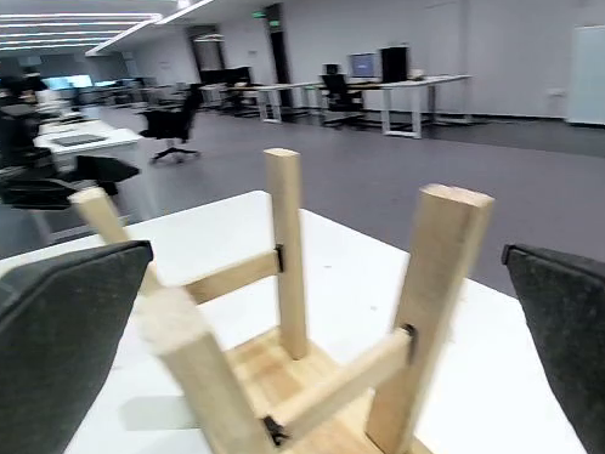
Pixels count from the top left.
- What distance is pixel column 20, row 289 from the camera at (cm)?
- 6.4 cm
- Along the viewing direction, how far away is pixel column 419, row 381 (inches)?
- 9.5 in
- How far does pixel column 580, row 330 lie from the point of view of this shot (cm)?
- 6.7 cm
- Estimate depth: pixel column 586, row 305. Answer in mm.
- 65 mm
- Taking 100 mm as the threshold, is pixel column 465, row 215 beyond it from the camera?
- yes
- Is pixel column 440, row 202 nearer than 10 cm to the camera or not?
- no
